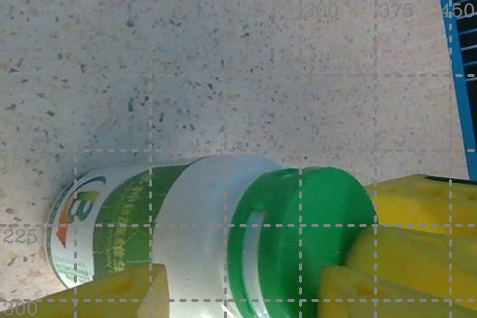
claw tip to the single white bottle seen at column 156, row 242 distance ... 0.028 m
